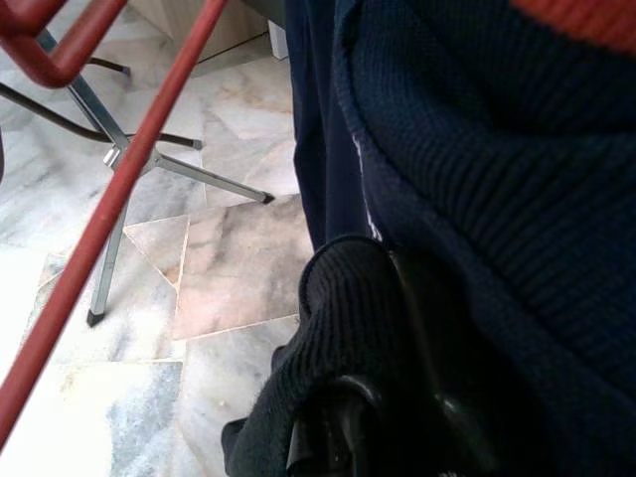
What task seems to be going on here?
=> Handling a piece of clothing
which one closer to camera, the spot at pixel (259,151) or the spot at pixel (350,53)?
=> The spot at pixel (350,53)
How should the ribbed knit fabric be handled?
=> Grip it gently, without snagging it
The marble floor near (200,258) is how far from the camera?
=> 88.6 cm
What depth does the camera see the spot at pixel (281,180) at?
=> 100.4 cm
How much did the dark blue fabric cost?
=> Can't tell from the photo
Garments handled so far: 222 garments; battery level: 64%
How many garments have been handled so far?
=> So far, 222 garments have been handled.
